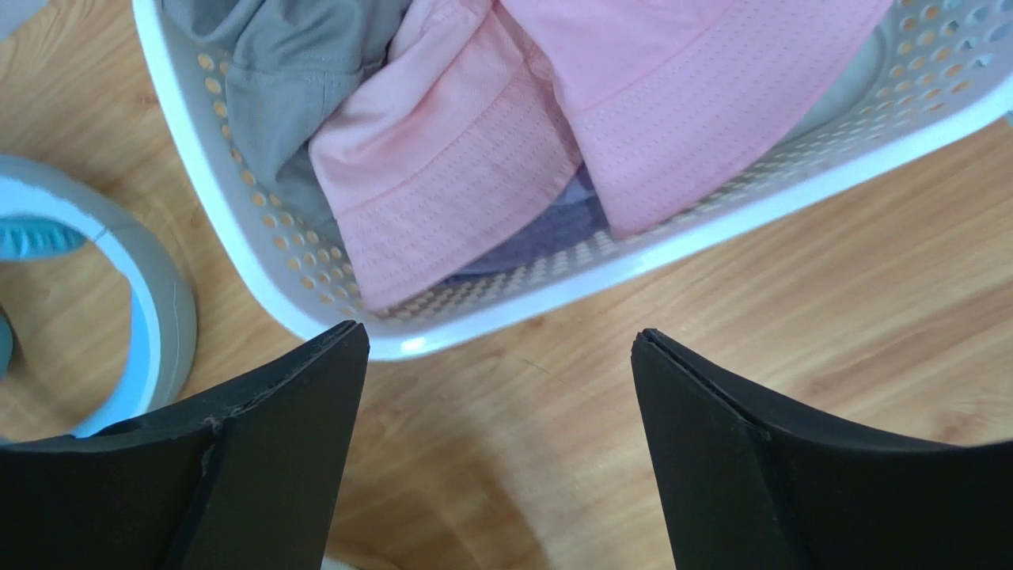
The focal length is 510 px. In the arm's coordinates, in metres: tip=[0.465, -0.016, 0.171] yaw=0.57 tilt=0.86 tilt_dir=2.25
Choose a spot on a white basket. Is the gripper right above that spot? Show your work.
White basket: pixel (940, 93)
Spot straight below the gripper: (520, 320)
Error right in the image ≈ 0.169 m
Error up in the image ≈ 0.090 m
Image right, in the arm's axes = (cos(yaw), sin(yaw)) = (cos(0.57), sin(0.57)) = (0.842, 0.540)
Image up, in the arm's axes = (-sin(yaw), cos(yaw)) = (-0.540, 0.842)
Move = error right × image right + error up × image up = 0.169 × (0.842, 0.540) + 0.090 × (-0.540, 0.842) = (0.094, 0.167) m
Goal = tip + move = (0.465, -0.016) + (0.094, 0.167) = (0.559, 0.151) m
Distance to move = √(0.094² + 0.167²) = 0.192 m
Lined up (within 0.02 m)? 0.192 ≥ 0.02, so no
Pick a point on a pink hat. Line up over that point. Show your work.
Pink hat: pixel (445, 155)
Spot straight below the gripper: (520, 320)
Error right in the image ≈ -0.037 m
Error up in the image ≈ 0.075 m
Image right, in the arm's axes = (cos(yaw), sin(yaw)) = (cos(0.57), sin(0.57)) = (0.842, 0.540)
Image up, in the arm's axes = (-sin(yaw), cos(yaw)) = (-0.540, 0.842)
Move = error right × image right + error up × image up = -0.037 × (0.842, 0.540) + 0.075 × (-0.540, 0.842) = (-0.072, 0.043) m
Goal = tip + move = (0.465, -0.016) + (-0.072, 0.043) = (0.393, 0.027) m
Distance to move = √((-0.072)² + 0.043²) = 0.084 m
Lined up to begin with (within 0.02 m)? 0.084 ≥ 0.02, so no
